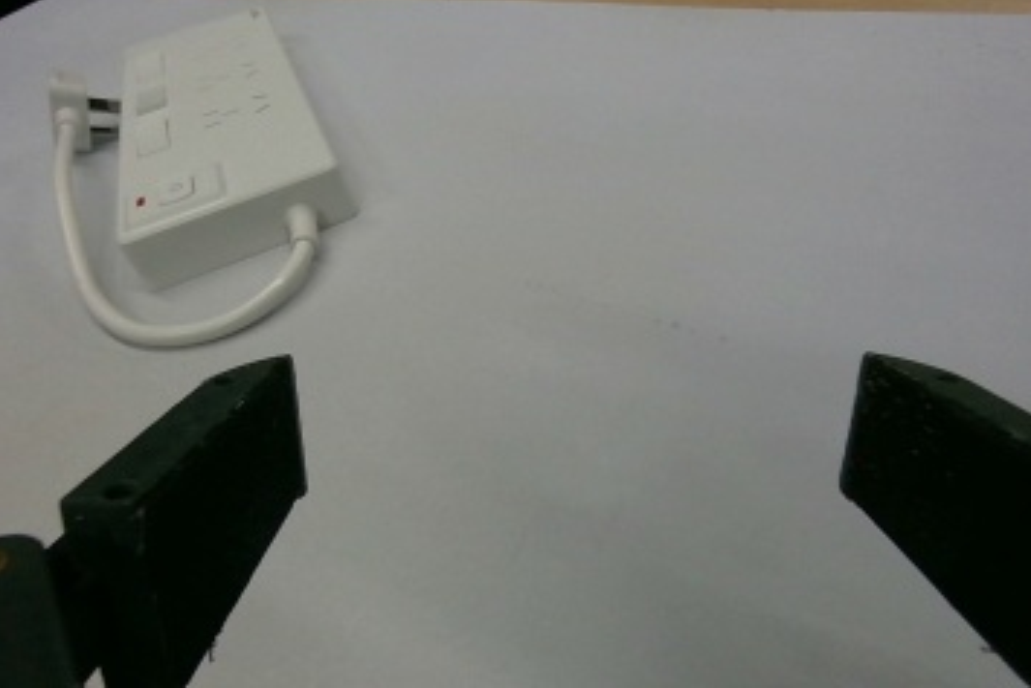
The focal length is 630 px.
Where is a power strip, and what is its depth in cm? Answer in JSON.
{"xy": [227, 158], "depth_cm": 25.8}
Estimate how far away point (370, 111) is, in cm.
32.1
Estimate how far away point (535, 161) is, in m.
0.268
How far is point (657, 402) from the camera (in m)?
0.177
